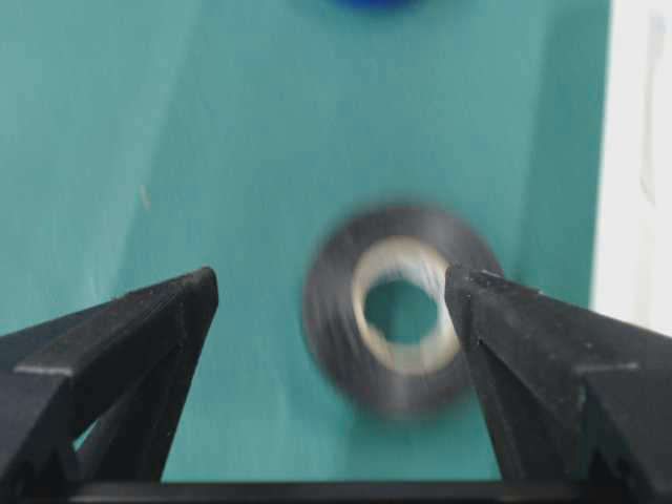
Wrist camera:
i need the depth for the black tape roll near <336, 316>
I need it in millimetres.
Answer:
approximately 221 millimetres
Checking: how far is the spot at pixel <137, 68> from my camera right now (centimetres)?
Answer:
approximately 25.6 centimetres
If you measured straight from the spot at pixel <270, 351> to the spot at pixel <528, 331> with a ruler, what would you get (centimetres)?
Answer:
approximately 14.0 centimetres
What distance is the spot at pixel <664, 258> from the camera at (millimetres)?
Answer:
approximately 257 millimetres
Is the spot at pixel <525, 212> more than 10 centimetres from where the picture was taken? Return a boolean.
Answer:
true
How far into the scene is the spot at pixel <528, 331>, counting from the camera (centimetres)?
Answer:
approximately 10.4 centimetres
